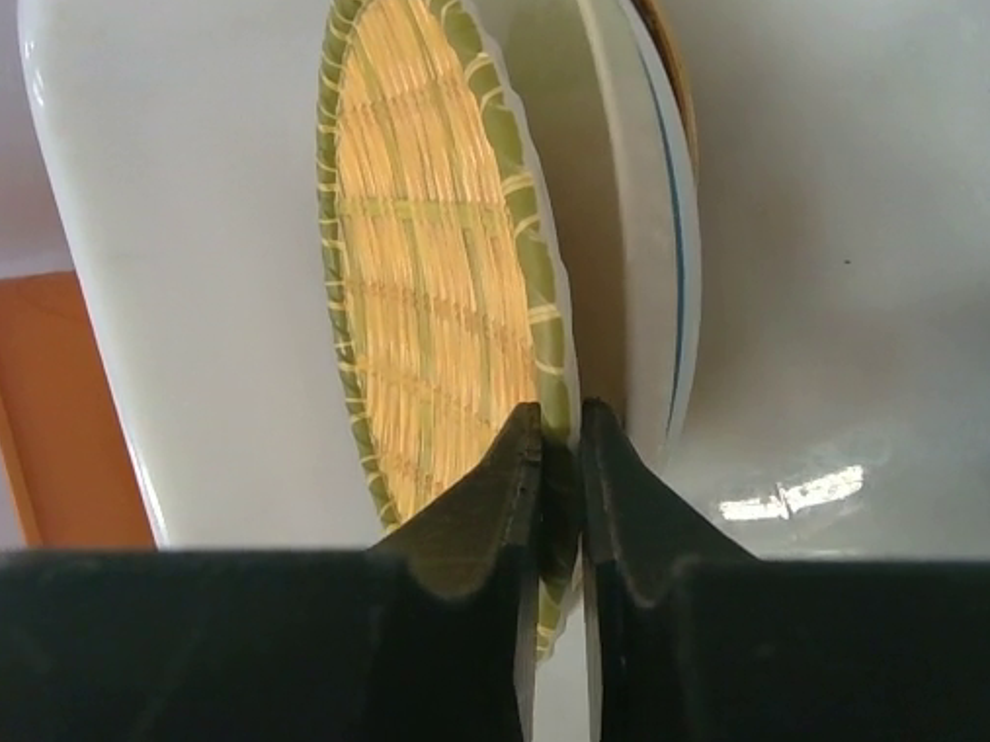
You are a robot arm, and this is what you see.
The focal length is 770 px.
The arm's lateral step to align the jaws with the straw plate at (444, 272) is 3.2 cm to the left.
Along the gripper's pointing direction, the straw plate at (444, 272) lies ahead of the fingertips by 5.7 cm.
